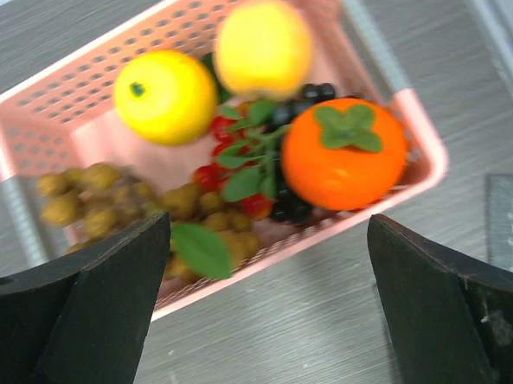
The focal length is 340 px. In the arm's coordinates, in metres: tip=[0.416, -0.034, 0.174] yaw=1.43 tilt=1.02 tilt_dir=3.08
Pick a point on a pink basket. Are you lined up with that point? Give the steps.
Pink basket: pixel (60, 124)
Spot straight below the gripper: (290, 224)
Error right in the image ≈ -0.219 m
Error up in the image ≈ 0.095 m
Image right, in the arm's axes = (cos(yaw), sin(yaw)) = (cos(1.43), sin(1.43)) = (0.140, 0.990)
Image up, in the arm's axes = (-sin(yaw), cos(yaw)) = (-0.990, 0.140)
Move = error right × image right + error up × image up = -0.219 × (0.140, 0.990) + 0.095 × (-0.990, 0.140) = (-0.125, -0.204) m
Goal = tip + move = (0.416, -0.034) + (-0.125, -0.204) = (0.291, -0.238) m
Length of the move = √((-0.125)² + (-0.204)²) = 0.239 m
Lined up (within 0.02 m)? 0.239 ≥ 0.02, so no
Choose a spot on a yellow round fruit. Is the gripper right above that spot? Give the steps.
Yellow round fruit: pixel (166, 90)
Spot straight below the gripper: (290, 224)
Error right in the image ≈ -0.091 m
Error up in the image ≈ 0.101 m
Image right, in the arm's axes = (cos(yaw), sin(yaw)) = (cos(1.43), sin(1.43)) = (0.140, 0.990)
Image up, in the arm's axes = (-sin(yaw), cos(yaw)) = (-0.990, 0.140)
Move = error right × image right + error up × image up = -0.091 × (0.140, 0.990) + 0.101 × (-0.990, 0.140) = (-0.113, -0.076) m
Goal = tip + move = (0.416, -0.034) + (-0.113, -0.076) = (0.303, -0.110) m
Length of the move = √((-0.113)² + (-0.076)²) = 0.136 m
Lined up (within 0.02 m)? 0.136 ≥ 0.02, so no
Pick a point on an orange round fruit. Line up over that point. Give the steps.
Orange round fruit: pixel (344, 178)
Spot straight below the gripper: (290, 224)
Error right in the image ≈ 0.038 m
Error up in the image ≈ 0.027 m
Image right, in the arm's axes = (cos(yaw), sin(yaw)) = (cos(1.43), sin(1.43)) = (0.140, 0.990)
Image up, in the arm's axes = (-sin(yaw), cos(yaw)) = (-0.990, 0.140)
Move = error right × image right + error up × image up = 0.038 × (0.140, 0.990) + 0.027 × (-0.990, 0.140) = (-0.021, 0.041) m
Goal = tip + move = (0.416, -0.034) + (-0.021, 0.041) = (0.395, 0.007) m
Length of the move = √((-0.021)² + 0.041²) = 0.046 m
Lined up before moving (within 0.02 m)? 0.046 ≥ 0.02, so no
